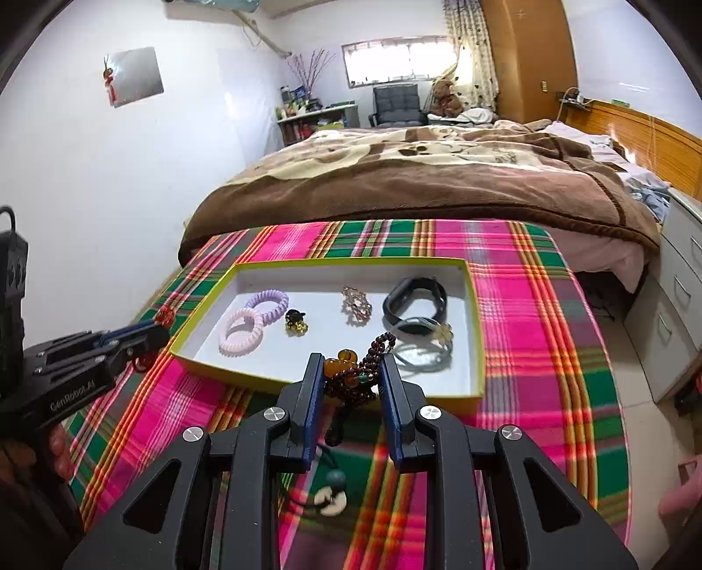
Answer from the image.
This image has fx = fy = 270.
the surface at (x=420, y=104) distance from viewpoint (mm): 2091
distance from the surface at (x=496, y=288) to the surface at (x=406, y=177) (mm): 568
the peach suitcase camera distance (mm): Can't see any peach suitcase.
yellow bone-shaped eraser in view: Nope.
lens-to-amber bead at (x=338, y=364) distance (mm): 116
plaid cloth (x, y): (x=549, y=333)
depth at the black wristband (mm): 264
